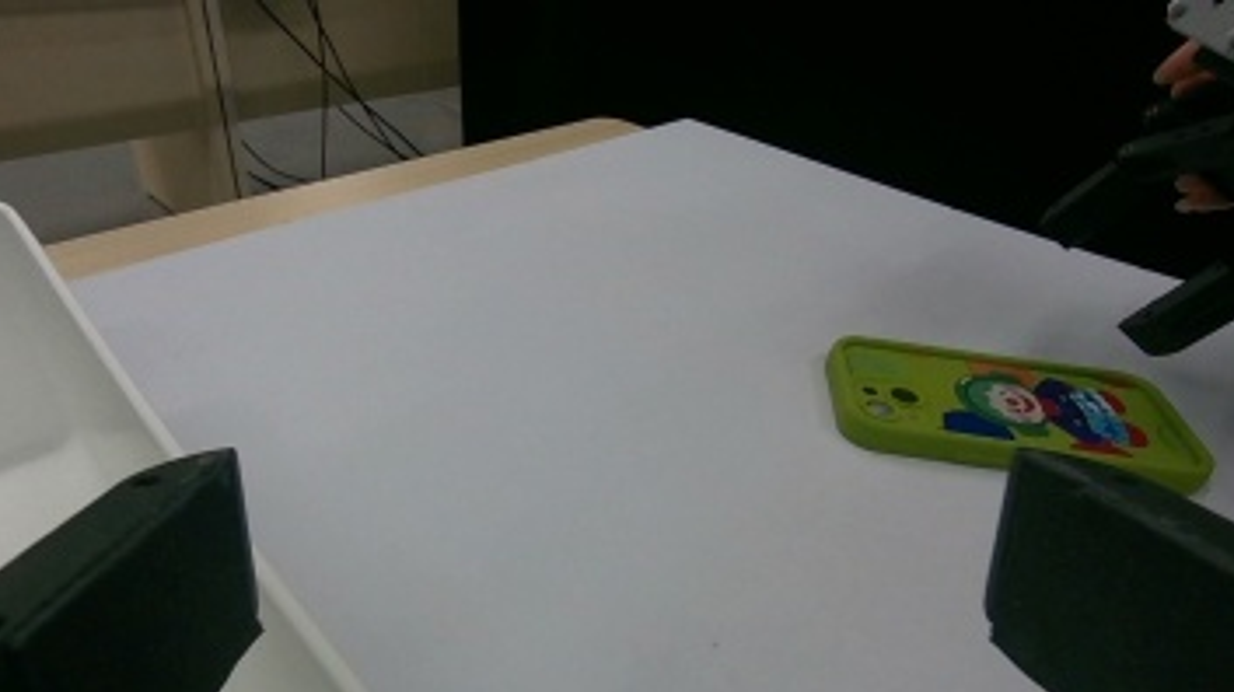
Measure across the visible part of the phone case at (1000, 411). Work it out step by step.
Actual span ≈ 16.0 cm
Endpoints: (832, 389), (1196, 437)
Apparent span = √((1196 - 832)² + (437 - 389)²) = 367 px
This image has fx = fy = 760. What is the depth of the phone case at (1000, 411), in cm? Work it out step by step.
Depth = focal length · actual span / apparent span = 760 · 16.0 / 367 = 33.1 cm
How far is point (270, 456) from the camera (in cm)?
29.4
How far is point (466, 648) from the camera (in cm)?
23.3
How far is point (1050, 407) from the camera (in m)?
0.348
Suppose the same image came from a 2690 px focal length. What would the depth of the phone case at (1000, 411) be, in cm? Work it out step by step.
Depth = focal length · actual span / apparent span = 2690 · 16.0 / 367 = 117.3 cm
